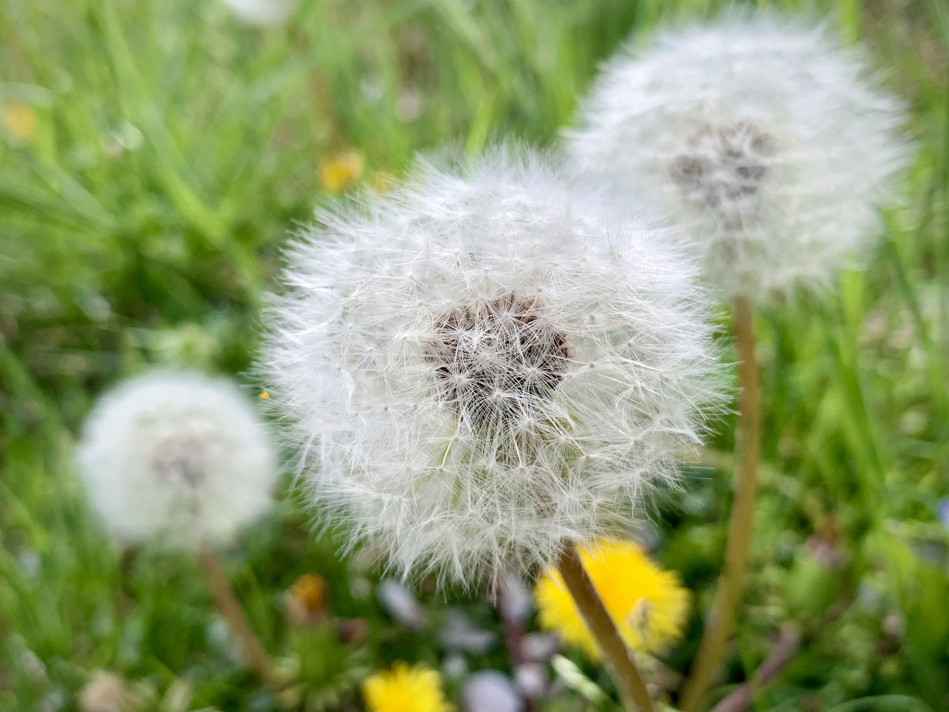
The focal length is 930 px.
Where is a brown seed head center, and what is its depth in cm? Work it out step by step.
Location: (496, 358)
Edges: (434, 371), (565, 343)
Apparent size = sqrt((565 - 434)^2 + (371 - 343)^2) = 134 px
Physical size ≈ 1.6 cm
Depth = focal length * physical size / apparent size = 930 * 1.6 / 134 = 11.1 cm
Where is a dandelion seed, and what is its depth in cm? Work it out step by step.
Location: (486, 366)
Edges: (273, 392), (706, 339)
Apparent size = sqrt((706 - 273)^2 + (392 - 339)^2) = 436 px
Physical size ≈ 5.1 cm
Depth = focal length * physical size / apparent size = 930 * 5.1 / 436 = 10.9 cm
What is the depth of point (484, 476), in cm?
10.7
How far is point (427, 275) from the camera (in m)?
0.113
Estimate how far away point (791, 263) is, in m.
0.136
